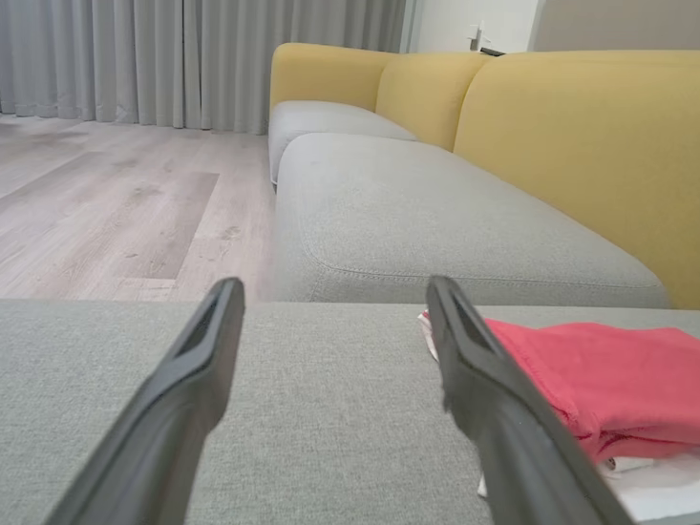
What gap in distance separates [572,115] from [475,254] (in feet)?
1.924

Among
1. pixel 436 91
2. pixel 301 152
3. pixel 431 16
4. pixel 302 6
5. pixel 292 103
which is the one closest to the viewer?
pixel 301 152

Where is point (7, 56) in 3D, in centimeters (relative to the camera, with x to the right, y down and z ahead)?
(-234.0, -140.8, 300.2)

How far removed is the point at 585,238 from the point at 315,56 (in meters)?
2.260

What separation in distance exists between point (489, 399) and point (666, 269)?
0.846 meters

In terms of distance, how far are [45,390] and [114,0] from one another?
359.4cm

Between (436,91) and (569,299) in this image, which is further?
(436,91)

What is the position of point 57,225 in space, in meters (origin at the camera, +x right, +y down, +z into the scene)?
(-0.926, -0.117, 1.429)

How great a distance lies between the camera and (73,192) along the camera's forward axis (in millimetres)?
1745

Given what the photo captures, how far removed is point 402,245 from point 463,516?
44.4cm

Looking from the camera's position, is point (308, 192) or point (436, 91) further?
point (436, 91)

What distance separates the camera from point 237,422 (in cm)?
25.8

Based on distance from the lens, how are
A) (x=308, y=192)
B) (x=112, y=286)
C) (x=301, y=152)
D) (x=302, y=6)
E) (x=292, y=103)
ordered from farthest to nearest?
(x=302, y=6) → (x=292, y=103) → (x=301, y=152) → (x=112, y=286) → (x=308, y=192)

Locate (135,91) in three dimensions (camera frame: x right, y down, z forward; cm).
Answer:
(-154.1, -123.2, 324.6)

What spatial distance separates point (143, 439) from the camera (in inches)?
2.57

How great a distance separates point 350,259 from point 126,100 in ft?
10.839

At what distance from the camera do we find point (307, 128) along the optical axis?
1.696m

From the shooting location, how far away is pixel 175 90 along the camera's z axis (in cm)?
328.7

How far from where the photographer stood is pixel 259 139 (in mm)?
3191

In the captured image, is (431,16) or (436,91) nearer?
(436,91)

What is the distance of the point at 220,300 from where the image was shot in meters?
0.091

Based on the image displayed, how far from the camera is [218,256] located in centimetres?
137.5

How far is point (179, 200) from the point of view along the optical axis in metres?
1.790
